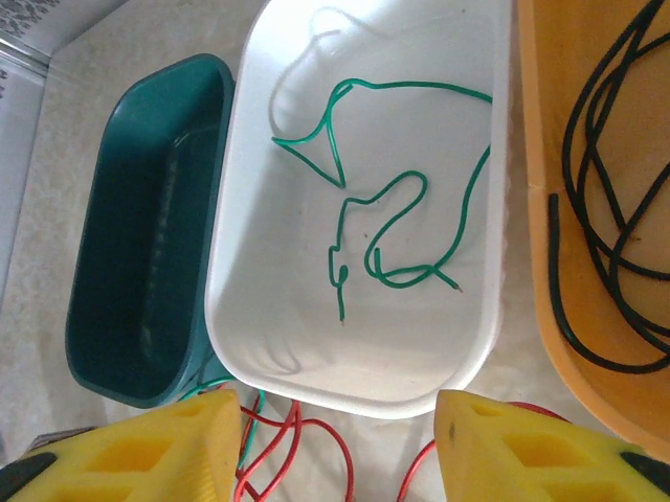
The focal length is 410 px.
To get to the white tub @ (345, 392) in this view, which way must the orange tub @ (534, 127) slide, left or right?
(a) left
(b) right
a
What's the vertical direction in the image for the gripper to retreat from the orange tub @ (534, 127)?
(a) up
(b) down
b
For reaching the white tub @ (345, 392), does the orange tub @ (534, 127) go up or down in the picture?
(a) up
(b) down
b
